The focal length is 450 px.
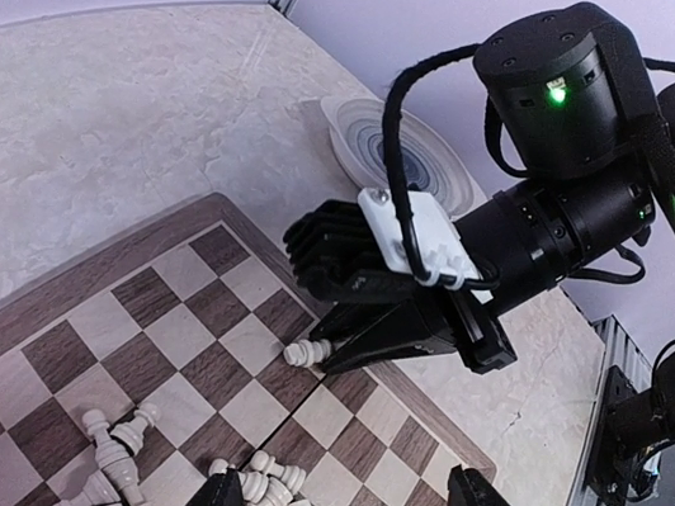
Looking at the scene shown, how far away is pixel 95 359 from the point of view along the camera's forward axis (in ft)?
0.656

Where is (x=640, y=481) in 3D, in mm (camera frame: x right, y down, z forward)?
(352, 261, 389)

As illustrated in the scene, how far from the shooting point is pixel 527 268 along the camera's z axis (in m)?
0.202

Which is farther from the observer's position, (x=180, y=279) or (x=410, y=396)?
(x=410, y=396)

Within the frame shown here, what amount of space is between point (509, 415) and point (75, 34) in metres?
0.562

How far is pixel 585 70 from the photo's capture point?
5.86 inches

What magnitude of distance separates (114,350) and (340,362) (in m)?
0.124

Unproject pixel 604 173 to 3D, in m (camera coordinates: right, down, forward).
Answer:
(0.131, -0.040, 0.191)

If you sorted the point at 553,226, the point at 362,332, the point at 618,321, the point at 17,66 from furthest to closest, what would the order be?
the point at 618,321 > the point at 17,66 > the point at 362,332 > the point at 553,226

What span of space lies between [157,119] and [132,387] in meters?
0.248

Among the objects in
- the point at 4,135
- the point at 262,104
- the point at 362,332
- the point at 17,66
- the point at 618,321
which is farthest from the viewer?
the point at 618,321

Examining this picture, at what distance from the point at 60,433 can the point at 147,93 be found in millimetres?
313

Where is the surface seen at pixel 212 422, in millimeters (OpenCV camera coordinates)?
(-64, 87, 212)

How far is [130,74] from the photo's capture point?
377 millimetres

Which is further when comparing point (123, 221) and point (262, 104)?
point (262, 104)

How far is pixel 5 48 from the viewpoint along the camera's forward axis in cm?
31.5

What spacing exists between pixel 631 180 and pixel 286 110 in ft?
1.178

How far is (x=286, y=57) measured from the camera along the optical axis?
21.25 inches

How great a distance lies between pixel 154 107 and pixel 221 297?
0.212m

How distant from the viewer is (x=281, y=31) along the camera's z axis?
586mm

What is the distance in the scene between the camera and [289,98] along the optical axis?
0.482 m

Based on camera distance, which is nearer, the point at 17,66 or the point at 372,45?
the point at 17,66

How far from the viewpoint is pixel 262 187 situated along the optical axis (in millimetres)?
373
